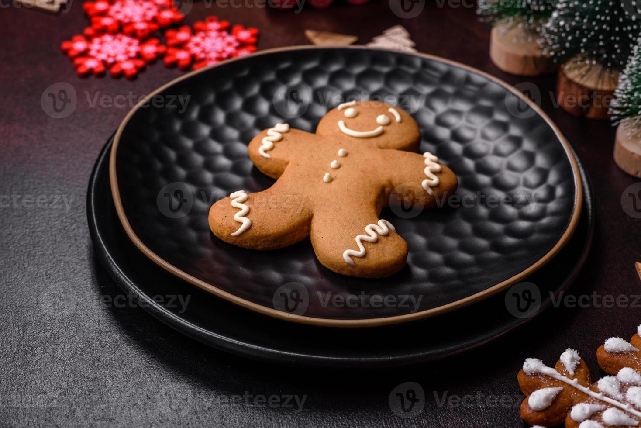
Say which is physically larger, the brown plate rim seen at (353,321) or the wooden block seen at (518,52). brown plate rim
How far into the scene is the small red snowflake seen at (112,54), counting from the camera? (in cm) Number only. 61.8
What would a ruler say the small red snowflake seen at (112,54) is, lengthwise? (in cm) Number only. 6.3
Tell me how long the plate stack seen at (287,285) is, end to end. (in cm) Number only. 24.5
